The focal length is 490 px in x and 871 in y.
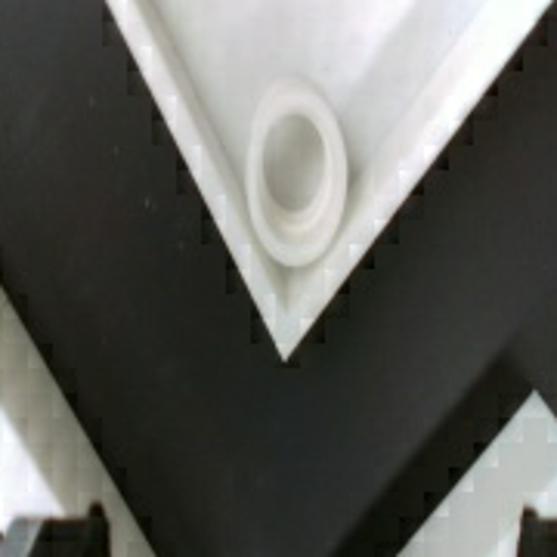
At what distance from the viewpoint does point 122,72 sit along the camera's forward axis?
6.89 inches

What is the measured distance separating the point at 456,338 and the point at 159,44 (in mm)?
128

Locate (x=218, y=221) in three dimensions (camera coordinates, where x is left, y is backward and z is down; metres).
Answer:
(0.019, -0.155, -0.010)

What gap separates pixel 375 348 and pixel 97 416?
112 millimetres

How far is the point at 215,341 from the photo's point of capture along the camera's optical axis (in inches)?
7.57

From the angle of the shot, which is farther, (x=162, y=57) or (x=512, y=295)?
(x=512, y=295)

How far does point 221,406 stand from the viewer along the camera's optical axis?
0.644ft

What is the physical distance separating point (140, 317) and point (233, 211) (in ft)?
0.184

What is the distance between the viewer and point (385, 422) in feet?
0.656

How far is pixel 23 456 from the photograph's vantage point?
16.8cm

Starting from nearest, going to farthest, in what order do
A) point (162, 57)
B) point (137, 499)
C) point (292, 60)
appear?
point (162, 57), point (292, 60), point (137, 499)

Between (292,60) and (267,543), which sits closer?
(292,60)

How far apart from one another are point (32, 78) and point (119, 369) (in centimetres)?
6.7

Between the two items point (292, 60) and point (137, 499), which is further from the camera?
point (137, 499)

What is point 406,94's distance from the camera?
17.8cm

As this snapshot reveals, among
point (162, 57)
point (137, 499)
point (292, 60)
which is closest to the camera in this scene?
point (162, 57)

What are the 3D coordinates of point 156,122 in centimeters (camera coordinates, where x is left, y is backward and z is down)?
(4.4, -17.8, -3.2)

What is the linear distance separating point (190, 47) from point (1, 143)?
71mm

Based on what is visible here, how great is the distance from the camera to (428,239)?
0.619ft

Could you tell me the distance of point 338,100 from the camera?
7.00 inches

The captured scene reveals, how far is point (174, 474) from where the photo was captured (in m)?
0.200

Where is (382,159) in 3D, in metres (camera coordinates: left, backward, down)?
(-0.037, -0.173, -0.024)

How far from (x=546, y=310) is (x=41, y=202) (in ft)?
0.641
